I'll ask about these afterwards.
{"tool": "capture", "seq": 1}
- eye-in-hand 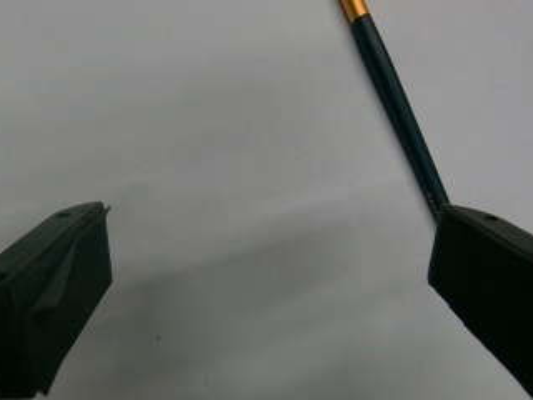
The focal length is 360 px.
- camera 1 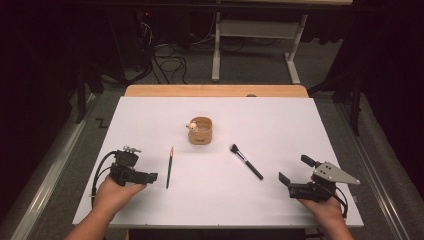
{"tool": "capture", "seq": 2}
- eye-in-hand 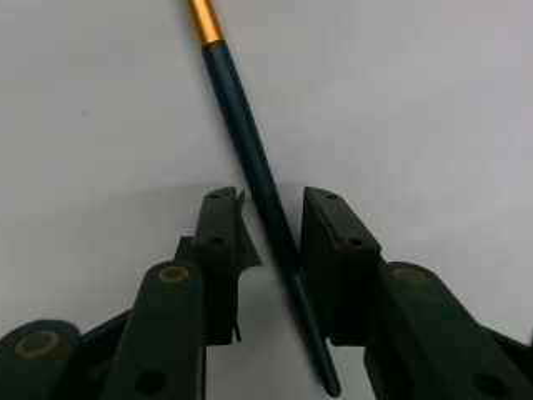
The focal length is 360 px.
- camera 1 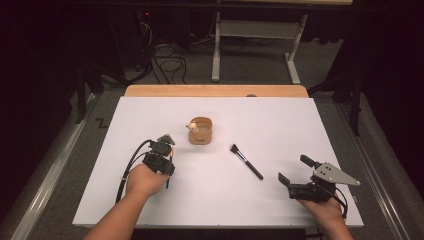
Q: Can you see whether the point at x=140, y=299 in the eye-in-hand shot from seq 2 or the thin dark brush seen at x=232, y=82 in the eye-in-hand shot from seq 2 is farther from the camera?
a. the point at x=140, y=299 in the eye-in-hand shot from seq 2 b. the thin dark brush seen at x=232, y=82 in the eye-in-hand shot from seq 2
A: b. the thin dark brush seen at x=232, y=82 in the eye-in-hand shot from seq 2
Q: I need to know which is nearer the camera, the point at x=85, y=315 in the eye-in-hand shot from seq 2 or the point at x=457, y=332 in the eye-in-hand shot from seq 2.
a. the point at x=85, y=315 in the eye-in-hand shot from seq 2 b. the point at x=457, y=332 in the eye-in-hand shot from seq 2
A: b. the point at x=457, y=332 in the eye-in-hand shot from seq 2
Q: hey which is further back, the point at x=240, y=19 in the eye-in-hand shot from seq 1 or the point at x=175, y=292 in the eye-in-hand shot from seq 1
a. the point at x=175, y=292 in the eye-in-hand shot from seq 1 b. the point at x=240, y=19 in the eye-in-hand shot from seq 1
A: b. the point at x=240, y=19 in the eye-in-hand shot from seq 1
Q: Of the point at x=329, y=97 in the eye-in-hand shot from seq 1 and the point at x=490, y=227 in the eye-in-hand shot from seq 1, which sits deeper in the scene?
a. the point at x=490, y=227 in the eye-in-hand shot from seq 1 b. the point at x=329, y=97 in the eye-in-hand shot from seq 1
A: b. the point at x=329, y=97 in the eye-in-hand shot from seq 1
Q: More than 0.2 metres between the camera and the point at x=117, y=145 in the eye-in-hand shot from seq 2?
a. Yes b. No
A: b. No
